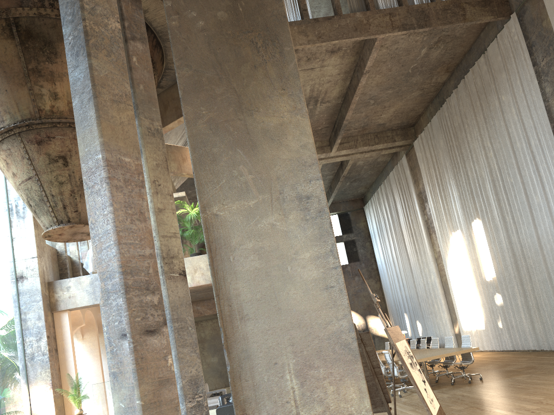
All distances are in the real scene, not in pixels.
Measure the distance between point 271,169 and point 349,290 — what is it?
24.4 metres

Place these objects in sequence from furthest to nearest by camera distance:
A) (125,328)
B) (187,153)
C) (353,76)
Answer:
(353,76) → (187,153) → (125,328)

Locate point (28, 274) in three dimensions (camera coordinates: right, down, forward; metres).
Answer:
(-5.53, 1.49, 10.56)

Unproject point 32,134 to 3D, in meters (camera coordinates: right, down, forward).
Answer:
(-3.10, -0.91, 6.27)

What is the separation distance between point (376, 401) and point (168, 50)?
6.01 metres

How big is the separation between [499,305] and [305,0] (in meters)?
10.8

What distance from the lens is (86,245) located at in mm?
14235

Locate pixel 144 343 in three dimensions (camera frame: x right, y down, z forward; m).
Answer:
(-0.88, 0.90, 3.09)

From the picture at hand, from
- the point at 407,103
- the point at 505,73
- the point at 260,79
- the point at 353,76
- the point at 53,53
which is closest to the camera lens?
the point at 260,79

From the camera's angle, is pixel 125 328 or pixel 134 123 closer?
pixel 125 328

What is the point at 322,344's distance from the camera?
3816 mm

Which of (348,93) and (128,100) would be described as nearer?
(128,100)

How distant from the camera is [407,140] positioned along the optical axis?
794 inches

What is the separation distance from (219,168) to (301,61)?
35.7ft

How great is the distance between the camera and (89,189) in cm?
347

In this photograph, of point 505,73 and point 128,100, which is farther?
point 505,73

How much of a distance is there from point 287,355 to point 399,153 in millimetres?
19730

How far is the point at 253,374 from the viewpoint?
371cm

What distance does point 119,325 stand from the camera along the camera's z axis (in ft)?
10.2

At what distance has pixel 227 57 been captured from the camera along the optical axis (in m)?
4.54

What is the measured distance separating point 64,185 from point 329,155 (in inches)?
576

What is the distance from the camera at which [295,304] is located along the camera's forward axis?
390 centimetres

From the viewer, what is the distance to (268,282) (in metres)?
3.95
